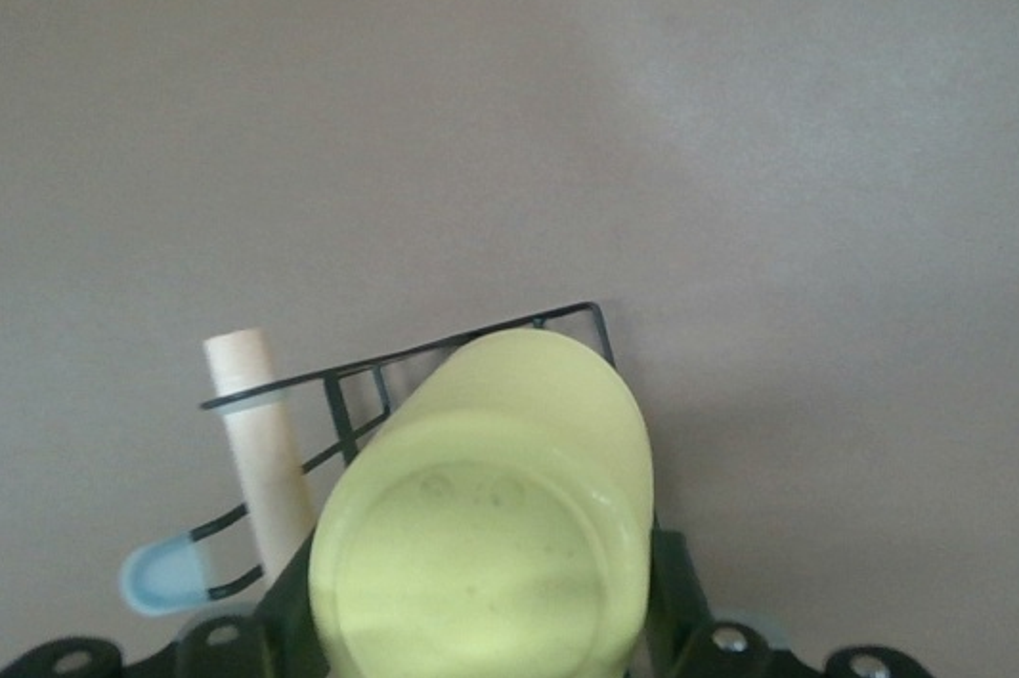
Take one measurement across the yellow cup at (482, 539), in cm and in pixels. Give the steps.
Physical span ≈ 5.5 cm
Edge pixels: (314, 539), (647, 539)
Apparent span = 647 - 314 = 333 px
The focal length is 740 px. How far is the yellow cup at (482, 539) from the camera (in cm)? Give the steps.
Depth = focal length × physical span / apparent span = 740 × 5.5 / 333 = 12.2 cm
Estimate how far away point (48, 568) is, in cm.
38.7
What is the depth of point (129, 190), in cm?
37.5
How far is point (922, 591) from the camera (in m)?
0.305
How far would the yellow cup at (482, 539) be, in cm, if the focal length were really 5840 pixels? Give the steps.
Depth = focal length × physical span / apparent span = 5840 × 5.5 / 333 = 96.5 cm
